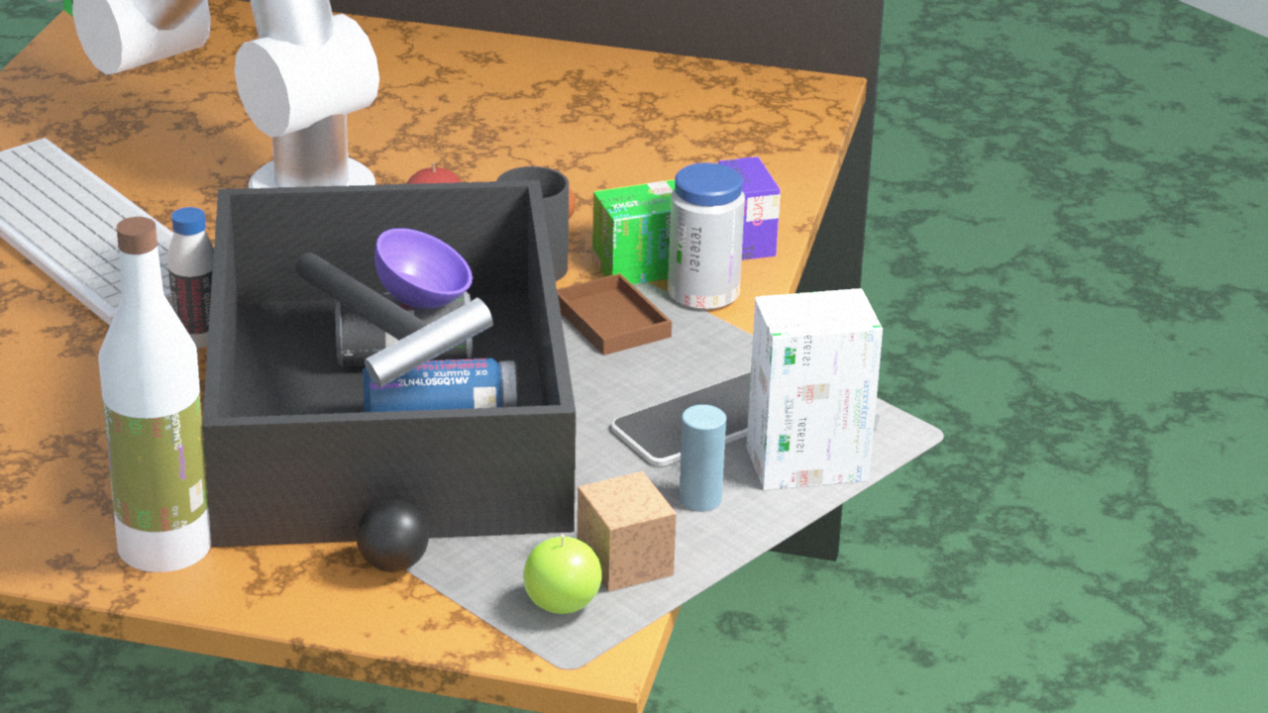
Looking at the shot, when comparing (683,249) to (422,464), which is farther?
(683,249)

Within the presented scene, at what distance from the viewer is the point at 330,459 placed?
2.10 meters

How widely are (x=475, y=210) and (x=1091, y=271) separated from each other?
1.70 metres

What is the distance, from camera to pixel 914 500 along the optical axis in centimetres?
338.7

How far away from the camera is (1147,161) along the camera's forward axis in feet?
13.85

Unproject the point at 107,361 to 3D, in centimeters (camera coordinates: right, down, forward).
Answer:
(-41.0, 0.4, 201.1)

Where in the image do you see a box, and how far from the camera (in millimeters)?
[813, 388], 2172 millimeters

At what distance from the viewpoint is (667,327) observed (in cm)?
241.9

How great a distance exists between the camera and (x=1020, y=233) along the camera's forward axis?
4007 mm

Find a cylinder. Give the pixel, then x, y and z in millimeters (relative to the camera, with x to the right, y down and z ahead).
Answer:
(701, 458), at (57, 85, 2160)

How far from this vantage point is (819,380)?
2168 millimetres

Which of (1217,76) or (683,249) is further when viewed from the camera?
(1217,76)

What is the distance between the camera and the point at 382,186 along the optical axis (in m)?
2.41

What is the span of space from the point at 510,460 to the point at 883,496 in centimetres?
135.2

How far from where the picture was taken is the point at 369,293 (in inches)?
89.12

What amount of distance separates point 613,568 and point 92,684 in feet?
3.78

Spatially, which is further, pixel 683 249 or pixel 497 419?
pixel 683 249

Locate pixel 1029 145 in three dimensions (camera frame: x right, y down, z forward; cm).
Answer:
(65.3, -34.9, 426.1)

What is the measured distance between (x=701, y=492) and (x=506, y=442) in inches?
7.20
